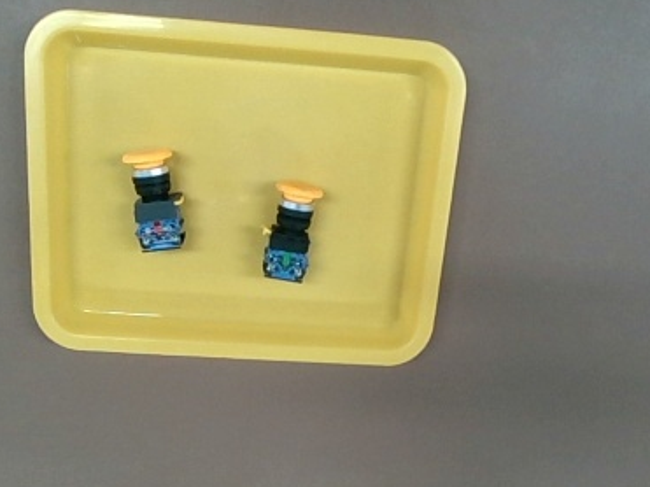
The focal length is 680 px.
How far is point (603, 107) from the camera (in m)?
0.56
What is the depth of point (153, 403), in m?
0.61
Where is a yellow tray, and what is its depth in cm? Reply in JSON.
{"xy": [256, 105], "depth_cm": 54.3}
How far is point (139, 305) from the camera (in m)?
0.59
